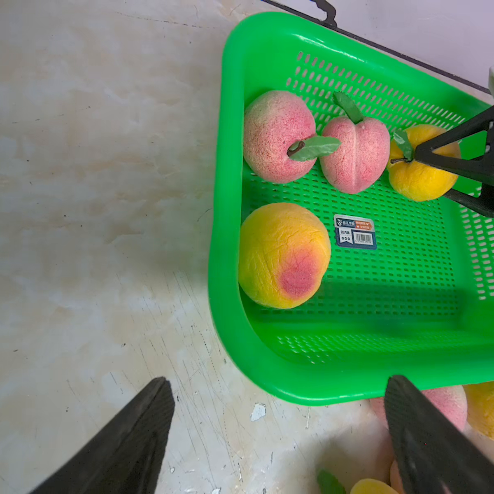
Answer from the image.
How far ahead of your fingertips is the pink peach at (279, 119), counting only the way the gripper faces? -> 17.0 cm
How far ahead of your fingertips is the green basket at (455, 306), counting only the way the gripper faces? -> 20.5 cm
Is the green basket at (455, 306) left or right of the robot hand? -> Right
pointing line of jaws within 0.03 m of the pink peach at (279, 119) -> No
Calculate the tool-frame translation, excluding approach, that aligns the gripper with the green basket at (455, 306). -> 22.2 cm right, then 13.5 cm down
